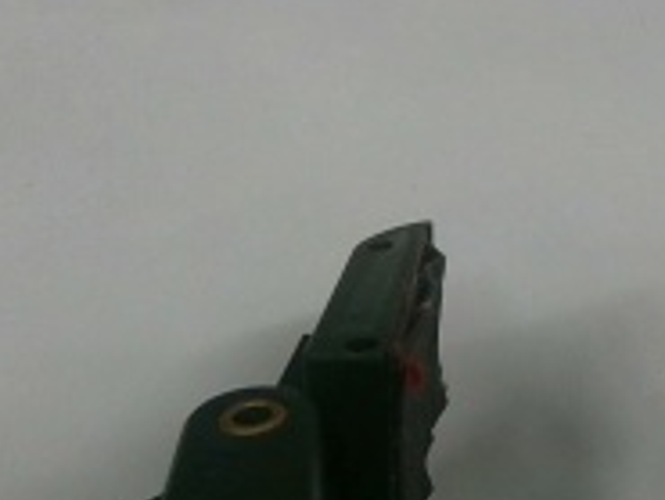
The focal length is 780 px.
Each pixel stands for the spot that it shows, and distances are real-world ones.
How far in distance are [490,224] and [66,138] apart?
8.4 cm

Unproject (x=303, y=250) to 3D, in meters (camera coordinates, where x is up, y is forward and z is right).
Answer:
(0.000, 0.143, -0.004)

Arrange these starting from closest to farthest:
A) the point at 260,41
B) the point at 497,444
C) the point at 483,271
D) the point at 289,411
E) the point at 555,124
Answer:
the point at 289,411
the point at 497,444
the point at 483,271
the point at 555,124
the point at 260,41

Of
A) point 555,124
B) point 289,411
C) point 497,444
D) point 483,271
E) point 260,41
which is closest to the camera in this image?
point 289,411

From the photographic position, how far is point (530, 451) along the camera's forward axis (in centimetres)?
11.5

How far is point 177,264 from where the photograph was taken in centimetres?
14.3

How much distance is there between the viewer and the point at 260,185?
0.15 meters

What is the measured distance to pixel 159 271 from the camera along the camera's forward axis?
14.2 centimetres

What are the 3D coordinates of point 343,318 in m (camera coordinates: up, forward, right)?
(-0.007, 0.077, 0.001)

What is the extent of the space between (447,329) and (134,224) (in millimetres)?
60

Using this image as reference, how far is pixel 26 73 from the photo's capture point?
0.579 ft

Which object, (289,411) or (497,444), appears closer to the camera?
(289,411)

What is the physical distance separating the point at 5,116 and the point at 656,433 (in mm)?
137

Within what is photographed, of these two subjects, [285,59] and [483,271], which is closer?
[483,271]

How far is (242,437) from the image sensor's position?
66mm

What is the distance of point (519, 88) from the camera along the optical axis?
166 millimetres

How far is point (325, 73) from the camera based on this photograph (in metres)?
0.17

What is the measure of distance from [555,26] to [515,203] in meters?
0.06

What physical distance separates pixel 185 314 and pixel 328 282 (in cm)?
2.4

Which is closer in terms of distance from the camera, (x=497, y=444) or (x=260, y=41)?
(x=497, y=444)

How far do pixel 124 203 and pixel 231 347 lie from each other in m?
0.04

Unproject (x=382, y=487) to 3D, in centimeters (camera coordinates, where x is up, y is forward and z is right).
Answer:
(-2.2, 7.1, 0.5)

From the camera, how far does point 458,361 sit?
12.6cm
